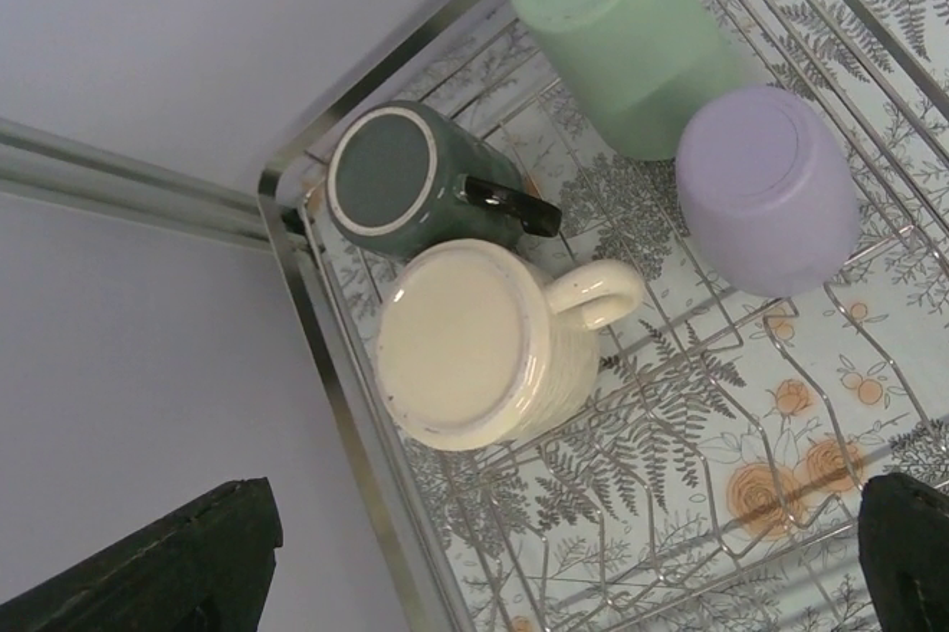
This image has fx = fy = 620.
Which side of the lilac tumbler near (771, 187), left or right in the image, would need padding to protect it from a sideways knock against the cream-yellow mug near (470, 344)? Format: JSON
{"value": "left"}
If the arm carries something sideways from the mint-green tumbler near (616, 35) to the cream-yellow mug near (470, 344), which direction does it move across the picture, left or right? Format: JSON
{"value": "left"}
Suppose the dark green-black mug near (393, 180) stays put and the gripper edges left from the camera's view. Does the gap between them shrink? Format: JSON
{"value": "yes"}
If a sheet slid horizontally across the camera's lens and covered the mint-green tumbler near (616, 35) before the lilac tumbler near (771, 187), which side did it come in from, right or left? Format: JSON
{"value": "left"}
